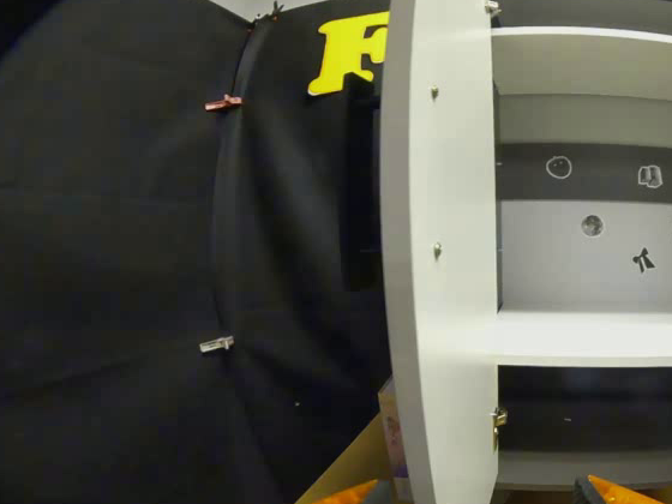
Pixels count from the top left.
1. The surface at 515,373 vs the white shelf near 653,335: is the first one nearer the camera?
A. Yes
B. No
B.
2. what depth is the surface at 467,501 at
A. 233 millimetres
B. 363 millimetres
A.
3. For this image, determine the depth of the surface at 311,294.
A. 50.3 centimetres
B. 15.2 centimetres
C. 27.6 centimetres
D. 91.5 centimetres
D.
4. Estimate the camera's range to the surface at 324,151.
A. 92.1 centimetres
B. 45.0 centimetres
A.
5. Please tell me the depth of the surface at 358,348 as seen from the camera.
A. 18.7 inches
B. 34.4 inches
B.
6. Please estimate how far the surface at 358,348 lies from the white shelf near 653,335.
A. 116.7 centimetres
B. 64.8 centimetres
B.
